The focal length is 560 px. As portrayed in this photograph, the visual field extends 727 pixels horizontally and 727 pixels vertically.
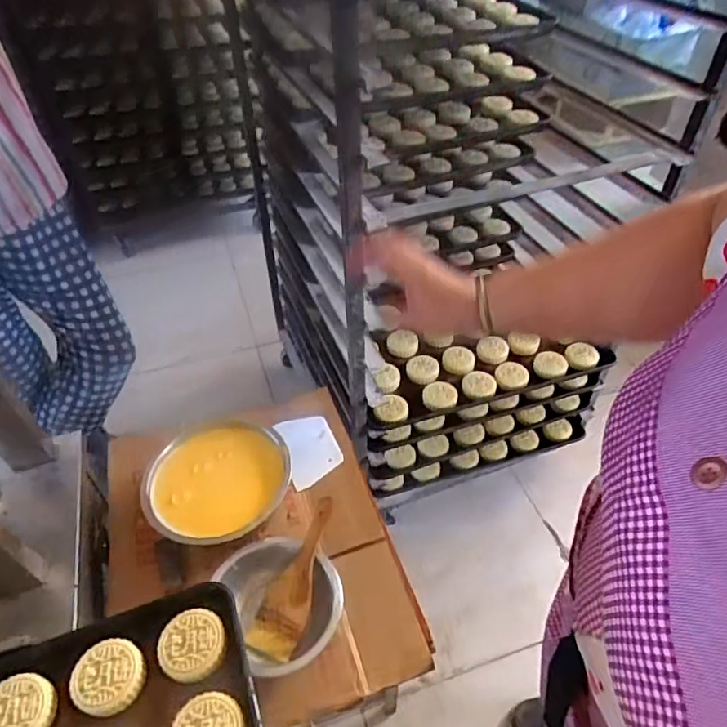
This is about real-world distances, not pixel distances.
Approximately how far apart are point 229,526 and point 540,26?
1.143 metres

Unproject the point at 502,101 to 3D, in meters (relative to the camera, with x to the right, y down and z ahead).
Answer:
(0.338, -0.635, 1.351)

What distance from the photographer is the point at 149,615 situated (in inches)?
25.19

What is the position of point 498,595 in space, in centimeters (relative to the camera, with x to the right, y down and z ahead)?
(32.7, 56.0, 134.6)

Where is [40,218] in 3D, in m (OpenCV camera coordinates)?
(-0.610, -0.274, 1.052)

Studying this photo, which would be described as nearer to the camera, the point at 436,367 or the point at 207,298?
the point at 436,367

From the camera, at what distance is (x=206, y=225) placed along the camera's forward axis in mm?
2529

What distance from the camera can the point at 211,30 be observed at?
84.80 inches

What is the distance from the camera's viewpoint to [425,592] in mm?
1336

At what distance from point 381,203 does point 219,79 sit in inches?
47.33

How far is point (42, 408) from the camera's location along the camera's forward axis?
1.292m

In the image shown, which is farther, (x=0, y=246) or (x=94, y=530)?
(x=0, y=246)

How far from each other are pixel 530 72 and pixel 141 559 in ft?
4.097

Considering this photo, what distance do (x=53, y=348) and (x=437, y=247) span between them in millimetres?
949

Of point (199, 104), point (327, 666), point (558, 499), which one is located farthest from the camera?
point (199, 104)

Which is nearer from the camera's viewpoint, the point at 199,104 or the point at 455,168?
the point at 455,168

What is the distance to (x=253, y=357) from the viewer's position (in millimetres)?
1960

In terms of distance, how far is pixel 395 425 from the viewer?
1.141 m

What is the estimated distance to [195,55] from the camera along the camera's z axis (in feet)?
6.565

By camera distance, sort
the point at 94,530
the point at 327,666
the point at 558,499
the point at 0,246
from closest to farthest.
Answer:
the point at 327,666
the point at 94,530
the point at 0,246
the point at 558,499

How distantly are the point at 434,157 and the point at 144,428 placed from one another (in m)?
1.218

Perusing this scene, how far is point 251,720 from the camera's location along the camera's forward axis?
567 mm

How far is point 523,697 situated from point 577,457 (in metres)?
0.632
